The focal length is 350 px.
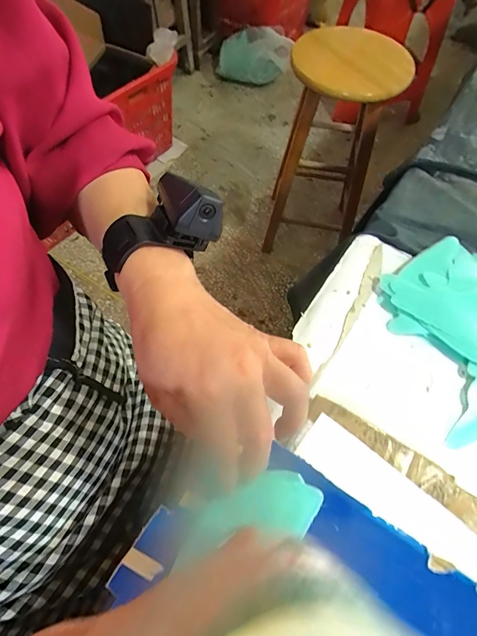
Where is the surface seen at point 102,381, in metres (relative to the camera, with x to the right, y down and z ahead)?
(-0.135, 0.063, 0.352)

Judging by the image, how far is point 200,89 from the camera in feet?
5.32

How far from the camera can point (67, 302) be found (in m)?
0.34

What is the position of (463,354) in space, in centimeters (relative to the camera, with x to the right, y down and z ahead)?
(19.8, 3.3, 31.2)

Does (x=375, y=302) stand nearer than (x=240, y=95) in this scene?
Yes

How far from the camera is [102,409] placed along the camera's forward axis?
34.8cm

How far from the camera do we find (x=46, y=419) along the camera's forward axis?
0.967ft

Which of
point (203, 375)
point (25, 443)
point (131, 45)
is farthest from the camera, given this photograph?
point (131, 45)

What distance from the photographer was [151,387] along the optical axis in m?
0.22

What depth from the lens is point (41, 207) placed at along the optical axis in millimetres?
295

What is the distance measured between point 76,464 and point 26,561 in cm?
8.5

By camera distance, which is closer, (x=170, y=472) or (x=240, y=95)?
(x=170, y=472)

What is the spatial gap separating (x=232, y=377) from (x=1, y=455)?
0.642ft

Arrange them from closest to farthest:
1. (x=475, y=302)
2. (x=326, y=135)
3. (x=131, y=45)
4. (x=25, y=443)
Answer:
(x=25, y=443) < (x=475, y=302) < (x=131, y=45) < (x=326, y=135)

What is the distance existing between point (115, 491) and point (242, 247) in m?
1.02

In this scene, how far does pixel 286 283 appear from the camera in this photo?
1.21 meters

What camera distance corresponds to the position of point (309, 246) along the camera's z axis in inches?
49.96

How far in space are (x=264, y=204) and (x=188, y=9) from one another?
1.07m

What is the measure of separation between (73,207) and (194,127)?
1.45m

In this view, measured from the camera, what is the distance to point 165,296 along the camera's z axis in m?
0.23

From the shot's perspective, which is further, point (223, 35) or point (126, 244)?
point (223, 35)

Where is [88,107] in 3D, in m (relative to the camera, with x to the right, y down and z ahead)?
(-0.120, -0.168, 0.283)

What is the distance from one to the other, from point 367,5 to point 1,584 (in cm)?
210.3
